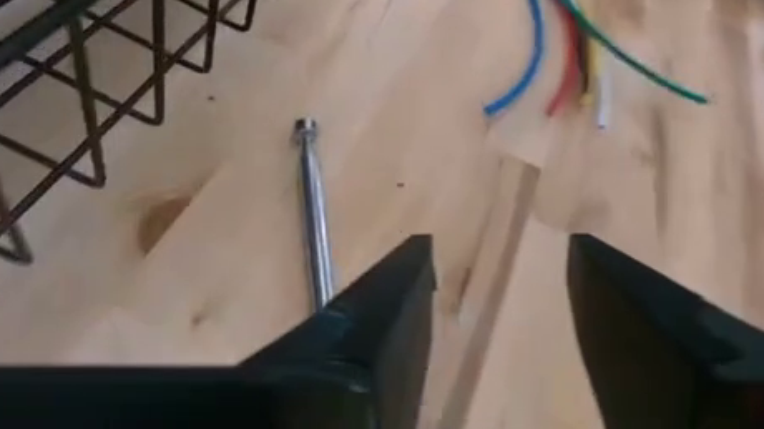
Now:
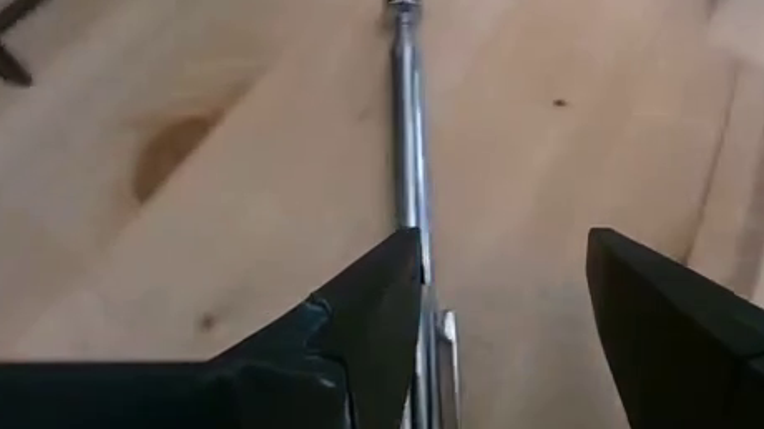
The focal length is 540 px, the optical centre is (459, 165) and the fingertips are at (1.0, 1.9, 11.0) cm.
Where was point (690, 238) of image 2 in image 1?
[472, 262]
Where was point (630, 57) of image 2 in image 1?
[440, 156]
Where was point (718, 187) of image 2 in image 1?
[489, 231]
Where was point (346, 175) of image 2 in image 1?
[274, 233]
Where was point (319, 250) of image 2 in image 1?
[261, 275]
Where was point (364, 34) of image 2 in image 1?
[281, 146]
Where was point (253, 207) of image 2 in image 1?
[217, 252]
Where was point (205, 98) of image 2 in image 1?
[178, 189]
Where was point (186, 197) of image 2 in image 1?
[173, 248]
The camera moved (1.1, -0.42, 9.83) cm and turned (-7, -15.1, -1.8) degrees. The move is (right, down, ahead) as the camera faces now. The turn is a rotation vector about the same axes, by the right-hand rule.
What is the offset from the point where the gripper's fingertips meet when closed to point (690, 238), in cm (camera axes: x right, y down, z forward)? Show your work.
In image 1: (472, 262)
Lens distortion: small
With the camera's turn undone = (472, 262) rotated by (7, 15.1, 1.8) degrees = (615, 200)
Parallax in x = 615 − 690 = -75 px
Pixels from centre = 615 − 459 = 156 px
Depth = (focal length × move right − pixels from centre × move ahead) ÷ parallax = (540 × 1.1 − 156 × 9.83) ÷ (-75) = (594 − 1533.48) ÷ (-75) = -939.48 ÷ (-75) = 12.5 cm
Right of the camera = (x − centre x) × depth ÷ focal length = (690 − 459) × 12.5 ÷ 540 = 5.3 cm
Down from the camera = (y − centre y) × depth ÷ focal length = (238 − 165) × 12.5 ÷ 540 = 1.7 cm
From the fingertips = (right, down, depth) − fingertips = (5.3, 1.7, 12.5) − (1.0, 1.9, 11.0) = (4.3, -0.2, 1.5) cm
Is that point where the fingertips would close? no
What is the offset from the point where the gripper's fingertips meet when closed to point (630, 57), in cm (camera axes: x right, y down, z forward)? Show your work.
In image 1: (440, 156)
Lens distortion: small
With the camera's turn undone = (440, 156) rotated by (7, 15.1, 1.8) degrees = (587, 90)
Parallax in x = 587 − 630 = -43 px
Pixels from centre = 587 − 459 = 128 px
Depth = (focal length × move right − pixels from centre × move ahead) ÷ parallax = (540 × 1.1 − 128 × 9.83) ÷ (-43) = (594 − 1258.24) ÷ (-43) = -664.24 ÷ (-43) = 15.4 cm
Right of the camera = (x − centre x) × depth ÷ focal length = (630 − 459) × 15.4 ÷ 540 = 4.9 cm
Down from the camera = (y − centre y) × depth ÷ focal length = (57 − 165) × 15.4 ÷ 540 = -3.1 cm
From the fingertips = (right, down, depth) − fingertips = (4.9, -3.1, 15.4) − (1.0, 1.9, 11.0) = (3.9, -5.0, 4.4) cm
Is that point where the fingertips would close? no
